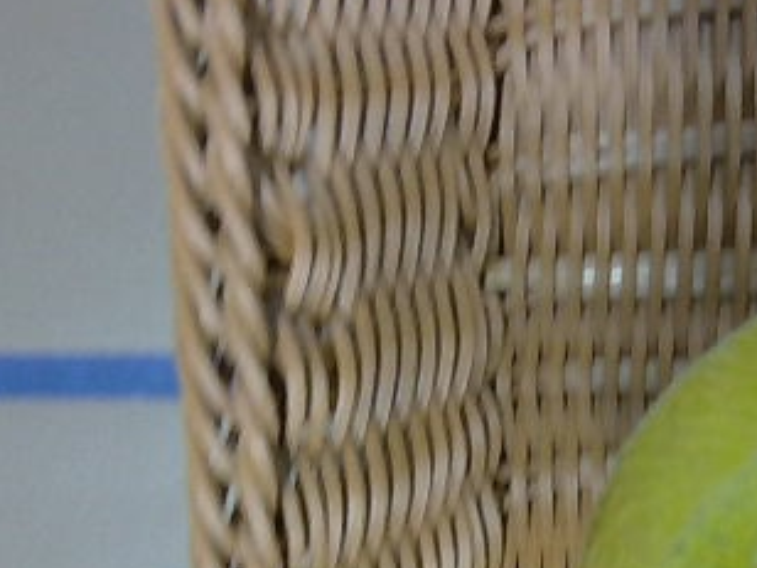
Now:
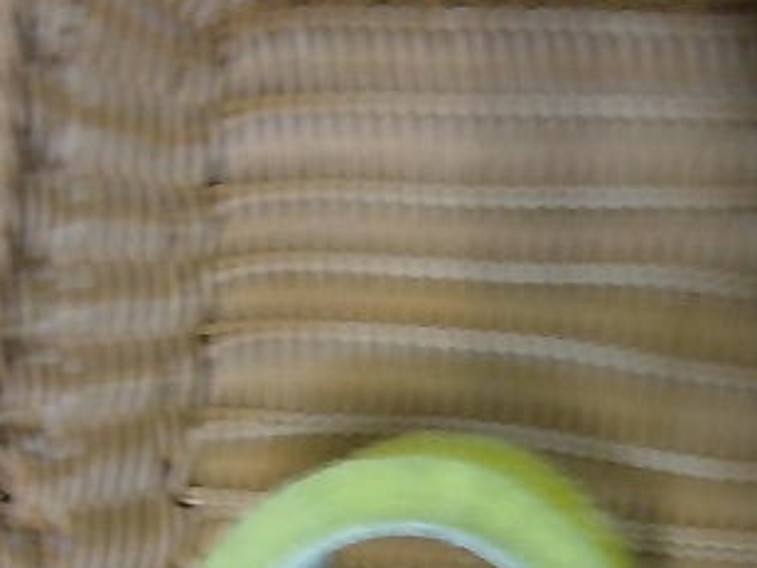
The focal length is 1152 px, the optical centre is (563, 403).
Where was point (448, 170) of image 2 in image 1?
out of view
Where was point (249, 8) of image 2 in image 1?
out of view
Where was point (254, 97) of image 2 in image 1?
out of view
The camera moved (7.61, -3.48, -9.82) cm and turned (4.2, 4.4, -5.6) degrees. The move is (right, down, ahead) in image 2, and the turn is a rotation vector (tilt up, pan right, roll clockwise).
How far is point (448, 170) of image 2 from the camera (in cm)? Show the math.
Match in image 1: out of view, so can't triangulate
Depth by eye ≈ 30.3 cm
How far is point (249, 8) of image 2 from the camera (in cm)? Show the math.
Match in image 1: out of view, so can't triangulate
Depth by eye ≈ 30.3 cm
